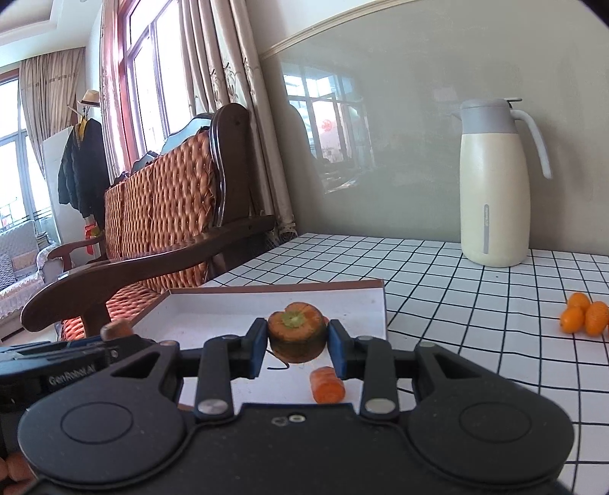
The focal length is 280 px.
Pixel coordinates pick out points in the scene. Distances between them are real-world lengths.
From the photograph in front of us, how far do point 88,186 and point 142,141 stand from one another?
0.607 metres

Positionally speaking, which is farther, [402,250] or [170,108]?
[170,108]

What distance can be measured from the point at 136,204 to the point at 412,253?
1.189 meters

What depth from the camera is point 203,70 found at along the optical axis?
73.7 cm

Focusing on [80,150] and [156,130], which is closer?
[156,130]

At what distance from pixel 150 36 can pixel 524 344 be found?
2068mm

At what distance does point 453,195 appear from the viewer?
514 millimetres

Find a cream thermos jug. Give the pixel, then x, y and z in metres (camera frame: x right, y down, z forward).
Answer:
(495, 197), at (0.300, -0.090, 0.348)

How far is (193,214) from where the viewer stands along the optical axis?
768 mm

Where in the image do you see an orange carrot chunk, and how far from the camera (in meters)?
(327, 385), 0.220 meters

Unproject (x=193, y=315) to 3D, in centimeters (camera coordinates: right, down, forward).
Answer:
(-16.4, 9.1, 42.1)

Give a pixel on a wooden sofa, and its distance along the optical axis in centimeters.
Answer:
(160, 213), 94.4 centimeters

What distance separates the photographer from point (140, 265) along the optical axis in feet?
1.648

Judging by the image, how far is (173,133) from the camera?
0.935 meters

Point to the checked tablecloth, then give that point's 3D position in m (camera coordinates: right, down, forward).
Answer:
[457,324], at (0.187, 0.078, 0.288)

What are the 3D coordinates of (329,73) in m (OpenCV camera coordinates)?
(0.078, -0.454, 0.593)

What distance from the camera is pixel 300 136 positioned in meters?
0.721

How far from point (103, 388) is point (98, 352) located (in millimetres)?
106

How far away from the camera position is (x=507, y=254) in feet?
1.190

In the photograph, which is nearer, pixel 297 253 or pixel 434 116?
pixel 434 116

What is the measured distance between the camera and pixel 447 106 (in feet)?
1.489
